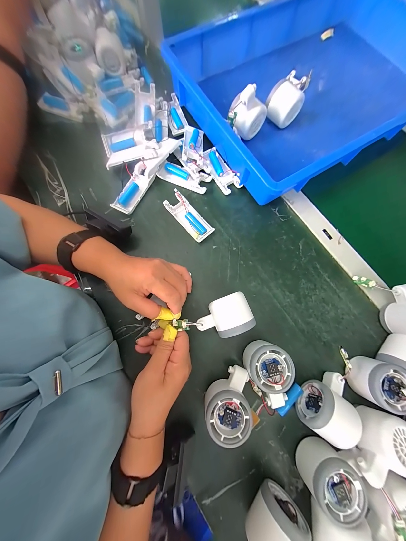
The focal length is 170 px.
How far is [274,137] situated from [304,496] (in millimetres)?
614

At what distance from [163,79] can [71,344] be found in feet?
1.870

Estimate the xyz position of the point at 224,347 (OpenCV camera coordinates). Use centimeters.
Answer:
(3.5, 12.9, 28.8)

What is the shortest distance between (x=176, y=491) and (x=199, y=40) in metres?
0.737

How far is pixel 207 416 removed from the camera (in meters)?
0.217

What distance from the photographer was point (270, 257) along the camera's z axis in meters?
0.317

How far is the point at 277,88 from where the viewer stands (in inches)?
12.61

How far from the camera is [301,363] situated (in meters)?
0.279

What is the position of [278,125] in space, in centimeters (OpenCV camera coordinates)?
(15.9, -30.4, 35.8)

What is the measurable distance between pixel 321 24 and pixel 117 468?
938 mm

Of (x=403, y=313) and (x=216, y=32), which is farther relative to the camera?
(x=216, y=32)

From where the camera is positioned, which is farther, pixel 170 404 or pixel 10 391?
pixel 170 404

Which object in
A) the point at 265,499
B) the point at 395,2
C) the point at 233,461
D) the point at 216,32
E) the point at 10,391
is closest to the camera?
the point at 10,391

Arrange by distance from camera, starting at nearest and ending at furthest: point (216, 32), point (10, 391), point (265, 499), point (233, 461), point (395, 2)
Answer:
point (10, 391), point (265, 499), point (233, 461), point (216, 32), point (395, 2)

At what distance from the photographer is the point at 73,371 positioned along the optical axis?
0.191 metres

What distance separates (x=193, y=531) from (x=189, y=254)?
1139 millimetres

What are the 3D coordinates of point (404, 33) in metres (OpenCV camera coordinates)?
(0.496, -0.582, 0.421)

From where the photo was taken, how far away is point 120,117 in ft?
1.153

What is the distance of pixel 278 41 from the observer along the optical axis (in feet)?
1.324

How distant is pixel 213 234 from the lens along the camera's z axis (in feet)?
1.056

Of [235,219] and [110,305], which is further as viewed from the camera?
[235,219]

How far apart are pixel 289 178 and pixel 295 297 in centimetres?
19.7

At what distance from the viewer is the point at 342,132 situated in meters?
0.381
